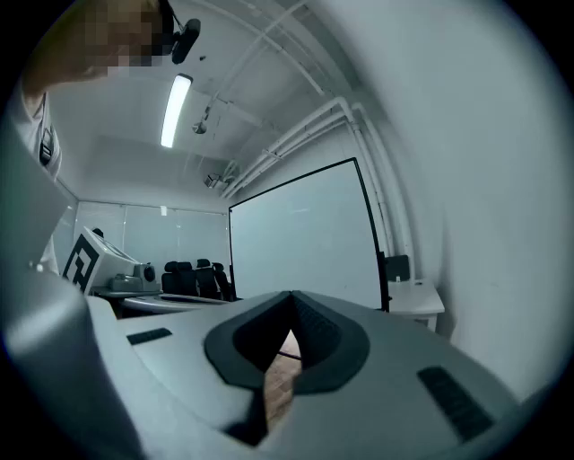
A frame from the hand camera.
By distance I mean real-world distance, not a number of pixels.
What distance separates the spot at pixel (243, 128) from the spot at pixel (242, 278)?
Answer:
My estimate is 2.81 meters.
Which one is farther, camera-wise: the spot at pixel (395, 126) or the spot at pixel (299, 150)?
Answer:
That's the spot at pixel (299, 150).
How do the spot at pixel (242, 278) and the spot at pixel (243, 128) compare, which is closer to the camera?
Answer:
Pretty sure it's the spot at pixel (242, 278).
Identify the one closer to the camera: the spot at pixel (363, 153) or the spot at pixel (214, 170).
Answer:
The spot at pixel (363, 153) is closer to the camera.
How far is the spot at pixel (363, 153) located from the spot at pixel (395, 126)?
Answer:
Close to 0.50 meters.
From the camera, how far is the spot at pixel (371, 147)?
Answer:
The spot at pixel (371, 147) sits about 1.38 meters away.
